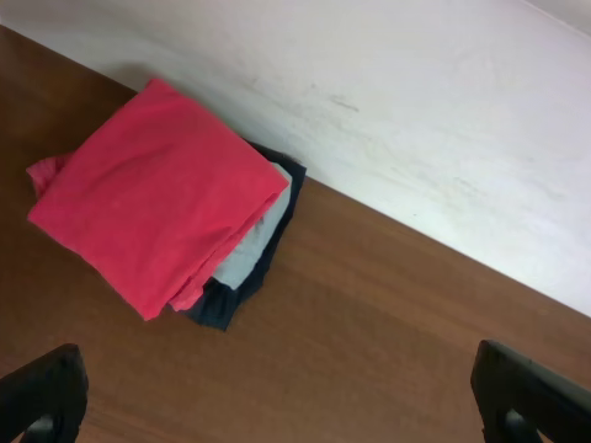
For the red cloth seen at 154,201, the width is 202 millimetres.
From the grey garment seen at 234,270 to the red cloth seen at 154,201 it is 120 millimetres.
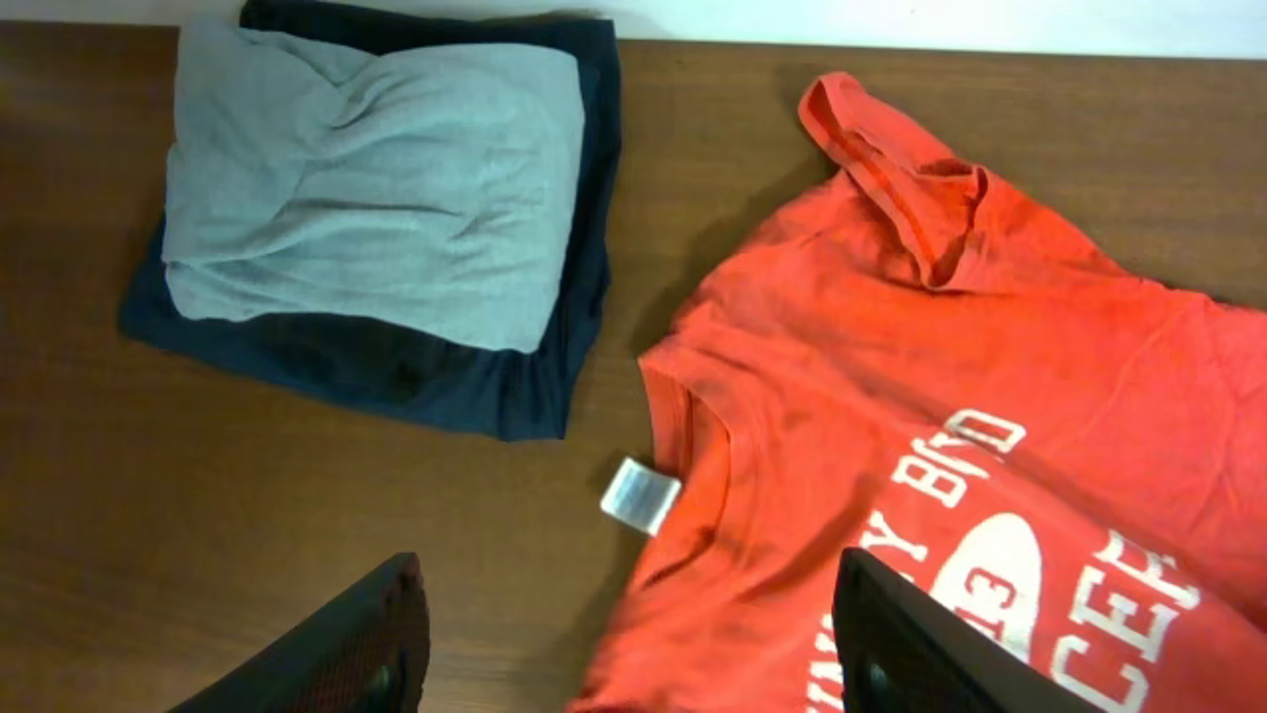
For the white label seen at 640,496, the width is 37 millimetres.
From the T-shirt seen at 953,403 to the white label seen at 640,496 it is 197 millimetres.
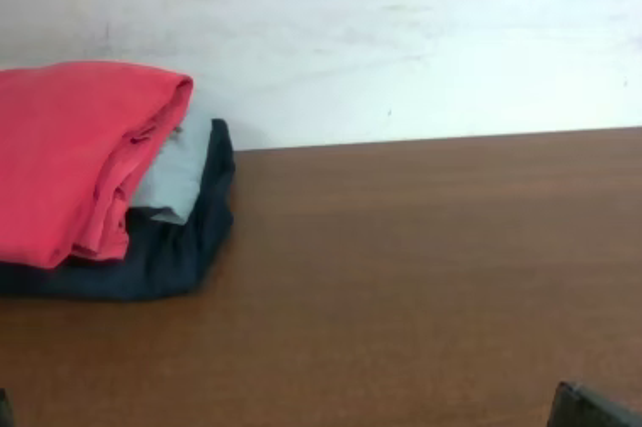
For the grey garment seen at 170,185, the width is 35 millimetres.
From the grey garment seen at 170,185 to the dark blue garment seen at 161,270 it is 62 millimetres.
